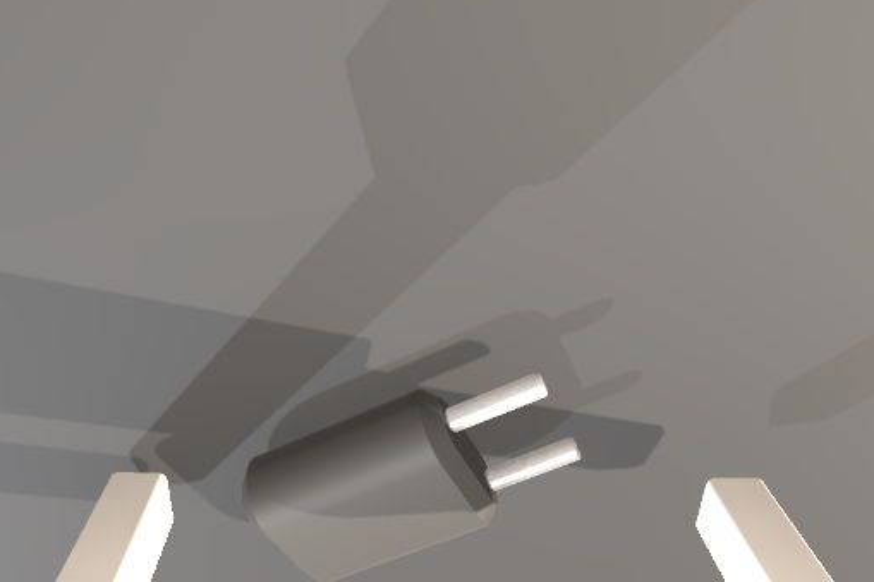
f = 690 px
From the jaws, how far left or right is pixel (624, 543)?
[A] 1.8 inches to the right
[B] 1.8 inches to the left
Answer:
A
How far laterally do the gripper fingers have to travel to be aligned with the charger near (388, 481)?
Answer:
0.4 inches to the left
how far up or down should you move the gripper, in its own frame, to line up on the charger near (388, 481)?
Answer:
0.6 inches up
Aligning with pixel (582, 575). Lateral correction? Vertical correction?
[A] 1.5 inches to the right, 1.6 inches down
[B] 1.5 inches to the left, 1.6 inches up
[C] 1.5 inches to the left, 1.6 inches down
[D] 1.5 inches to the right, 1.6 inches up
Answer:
A
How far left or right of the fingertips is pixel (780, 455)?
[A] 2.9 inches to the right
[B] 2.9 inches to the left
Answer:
A
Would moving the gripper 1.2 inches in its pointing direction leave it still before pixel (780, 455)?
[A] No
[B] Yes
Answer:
A
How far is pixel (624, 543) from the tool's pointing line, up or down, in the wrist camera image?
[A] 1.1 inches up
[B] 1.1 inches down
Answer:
B
